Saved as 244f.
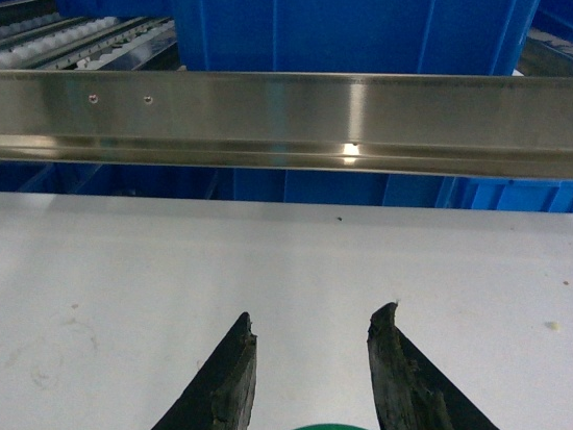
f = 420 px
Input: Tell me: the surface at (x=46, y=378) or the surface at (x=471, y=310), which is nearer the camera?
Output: the surface at (x=46, y=378)
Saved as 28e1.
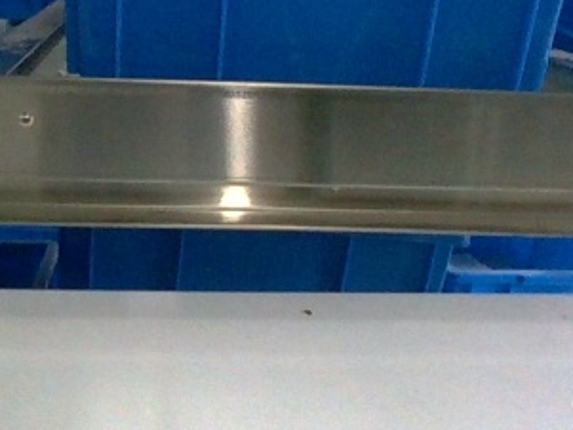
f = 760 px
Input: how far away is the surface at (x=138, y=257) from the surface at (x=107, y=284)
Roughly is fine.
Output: around 5 cm
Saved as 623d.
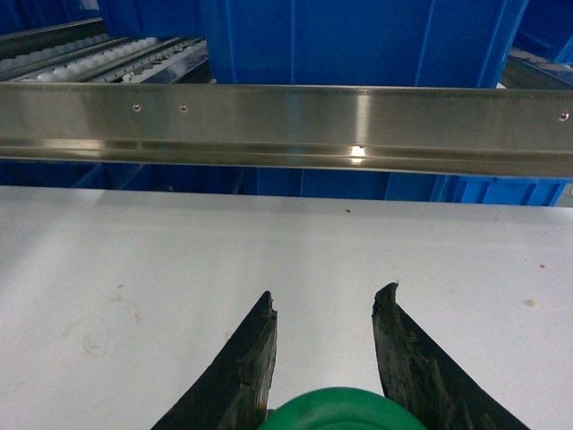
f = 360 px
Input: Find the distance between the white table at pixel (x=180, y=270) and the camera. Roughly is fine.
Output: around 43 cm
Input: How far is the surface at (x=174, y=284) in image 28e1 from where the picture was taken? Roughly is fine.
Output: around 85 cm
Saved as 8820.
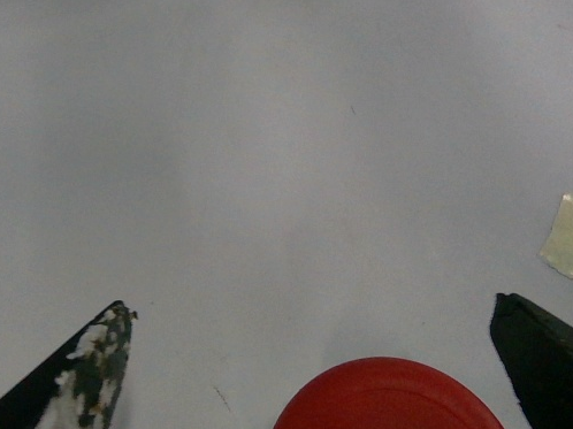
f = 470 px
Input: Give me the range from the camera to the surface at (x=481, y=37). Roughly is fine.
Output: around 20 cm
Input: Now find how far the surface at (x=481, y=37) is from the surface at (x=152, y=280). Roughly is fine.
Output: around 17 cm
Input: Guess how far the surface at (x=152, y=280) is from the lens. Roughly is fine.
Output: around 16 cm
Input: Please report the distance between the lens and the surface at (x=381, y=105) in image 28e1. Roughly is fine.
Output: around 49 cm
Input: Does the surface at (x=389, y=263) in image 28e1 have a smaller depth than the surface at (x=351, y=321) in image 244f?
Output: no
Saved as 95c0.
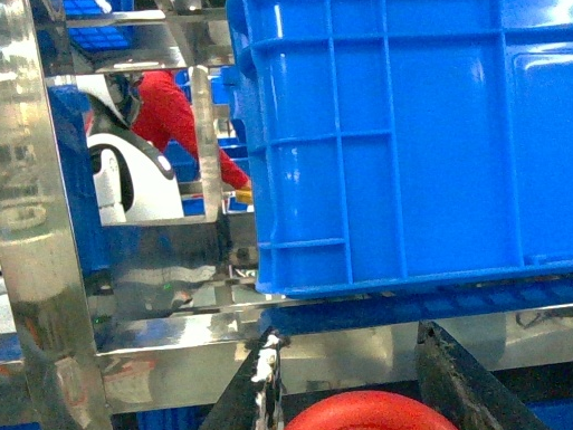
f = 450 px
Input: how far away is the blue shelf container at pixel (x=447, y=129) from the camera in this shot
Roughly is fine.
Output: around 23 cm
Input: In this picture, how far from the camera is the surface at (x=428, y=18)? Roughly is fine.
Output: around 23 cm
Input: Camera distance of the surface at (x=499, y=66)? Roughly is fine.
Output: around 23 cm
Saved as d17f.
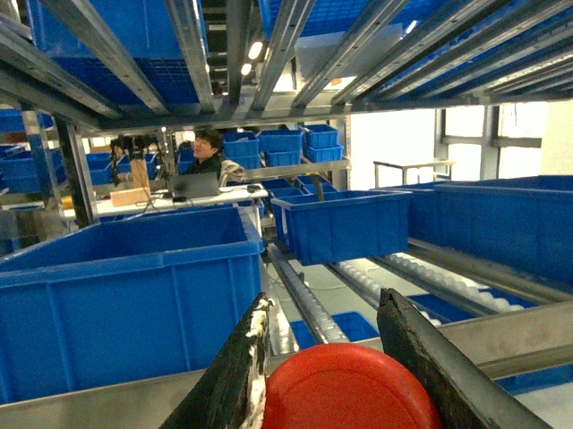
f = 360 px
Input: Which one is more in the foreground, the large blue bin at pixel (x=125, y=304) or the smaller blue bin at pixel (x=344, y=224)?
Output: the large blue bin
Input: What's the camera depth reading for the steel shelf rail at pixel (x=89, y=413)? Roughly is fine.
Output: around 42 cm
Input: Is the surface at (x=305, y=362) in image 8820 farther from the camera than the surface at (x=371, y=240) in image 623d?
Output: no
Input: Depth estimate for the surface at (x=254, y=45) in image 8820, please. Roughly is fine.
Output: around 20 cm
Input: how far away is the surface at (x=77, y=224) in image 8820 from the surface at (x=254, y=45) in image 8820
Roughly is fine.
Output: around 10 cm
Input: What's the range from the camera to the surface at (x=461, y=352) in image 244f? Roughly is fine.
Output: around 37 cm
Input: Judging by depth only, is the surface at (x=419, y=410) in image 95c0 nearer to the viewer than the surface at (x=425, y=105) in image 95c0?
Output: yes
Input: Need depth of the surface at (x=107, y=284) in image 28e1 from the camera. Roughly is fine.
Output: around 84 cm
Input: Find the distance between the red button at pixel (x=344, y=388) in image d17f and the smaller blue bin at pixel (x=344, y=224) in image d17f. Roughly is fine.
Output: around 94 cm
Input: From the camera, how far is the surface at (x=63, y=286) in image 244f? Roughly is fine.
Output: around 42 cm
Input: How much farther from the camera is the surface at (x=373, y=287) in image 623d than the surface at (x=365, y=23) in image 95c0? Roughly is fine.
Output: 18 cm
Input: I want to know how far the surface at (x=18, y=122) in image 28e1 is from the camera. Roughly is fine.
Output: around 45 cm
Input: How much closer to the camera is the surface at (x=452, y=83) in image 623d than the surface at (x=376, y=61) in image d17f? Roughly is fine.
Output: 55 cm
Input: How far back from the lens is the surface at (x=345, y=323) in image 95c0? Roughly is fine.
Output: around 26 cm
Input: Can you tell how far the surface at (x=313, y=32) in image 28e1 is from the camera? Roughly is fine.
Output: around 49 cm
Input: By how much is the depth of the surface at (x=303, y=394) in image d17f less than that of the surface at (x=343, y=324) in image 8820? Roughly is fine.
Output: 8 cm
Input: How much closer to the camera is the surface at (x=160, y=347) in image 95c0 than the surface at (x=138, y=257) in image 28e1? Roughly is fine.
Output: 60 cm
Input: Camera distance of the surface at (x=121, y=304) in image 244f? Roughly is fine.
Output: around 41 cm
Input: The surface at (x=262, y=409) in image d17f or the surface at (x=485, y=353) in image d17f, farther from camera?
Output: the surface at (x=485, y=353) in image d17f
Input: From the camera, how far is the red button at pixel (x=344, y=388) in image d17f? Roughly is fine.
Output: around 7 cm
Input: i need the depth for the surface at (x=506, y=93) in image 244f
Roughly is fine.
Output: around 38 cm
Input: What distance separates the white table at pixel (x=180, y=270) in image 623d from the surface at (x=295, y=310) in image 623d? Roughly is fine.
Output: around 15 cm
